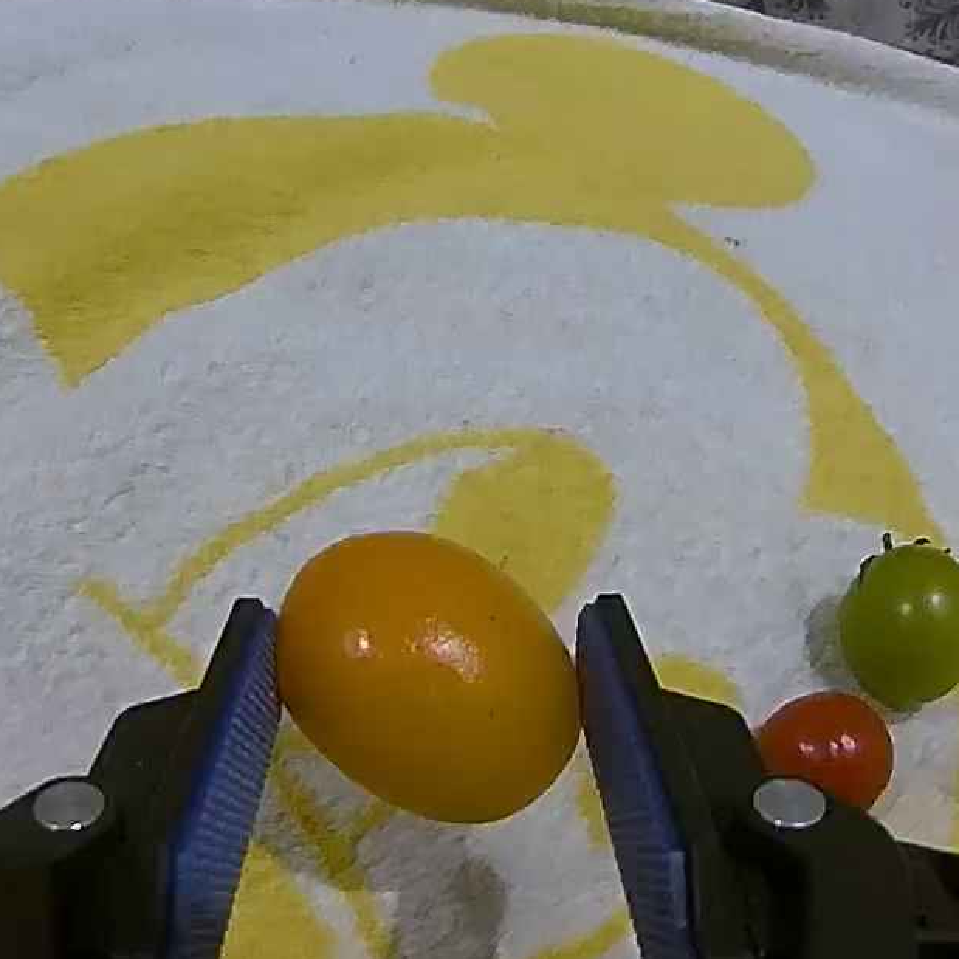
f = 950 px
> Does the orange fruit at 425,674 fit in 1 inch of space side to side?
No.
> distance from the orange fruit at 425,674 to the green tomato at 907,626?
4.7 inches.
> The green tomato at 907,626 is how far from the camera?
6.9 inches.
